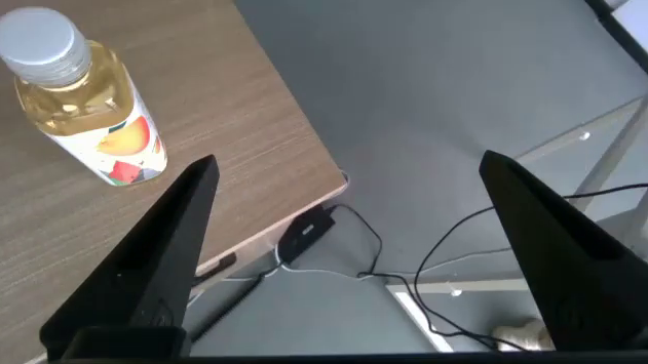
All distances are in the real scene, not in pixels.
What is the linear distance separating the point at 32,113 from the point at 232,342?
88.6 centimetres

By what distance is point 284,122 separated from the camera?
0.399 meters

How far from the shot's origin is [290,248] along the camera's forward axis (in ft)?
3.468

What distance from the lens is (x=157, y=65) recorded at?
37.3cm

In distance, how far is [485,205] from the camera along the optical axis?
129.3 centimetres

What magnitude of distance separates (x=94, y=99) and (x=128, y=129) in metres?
0.037

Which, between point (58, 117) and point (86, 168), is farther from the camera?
point (86, 168)

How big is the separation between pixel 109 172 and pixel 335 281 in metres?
0.875

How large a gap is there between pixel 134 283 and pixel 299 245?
1.010 m

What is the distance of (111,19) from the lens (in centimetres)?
37.3

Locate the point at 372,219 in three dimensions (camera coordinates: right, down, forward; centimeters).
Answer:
(16.7, 13.1, 116.0)

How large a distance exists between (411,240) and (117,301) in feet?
3.850

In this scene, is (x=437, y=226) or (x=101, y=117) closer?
(x=101, y=117)

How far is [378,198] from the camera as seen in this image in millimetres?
1186

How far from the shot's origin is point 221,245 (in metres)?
0.337

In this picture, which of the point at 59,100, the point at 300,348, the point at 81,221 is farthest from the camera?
the point at 300,348

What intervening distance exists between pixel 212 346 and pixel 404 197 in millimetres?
781

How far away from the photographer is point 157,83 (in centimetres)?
36.7

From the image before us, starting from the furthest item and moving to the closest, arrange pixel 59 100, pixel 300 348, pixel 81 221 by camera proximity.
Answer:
1. pixel 300 348
2. pixel 81 221
3. pixel 59 100

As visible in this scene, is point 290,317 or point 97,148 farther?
point 290,317

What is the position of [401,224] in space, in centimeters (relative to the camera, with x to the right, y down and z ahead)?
(27.1, 14.8, 118.3)

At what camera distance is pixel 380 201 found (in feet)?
3.892

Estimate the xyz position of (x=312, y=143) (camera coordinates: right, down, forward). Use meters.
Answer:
(-0.014, -0.047, 0.400)
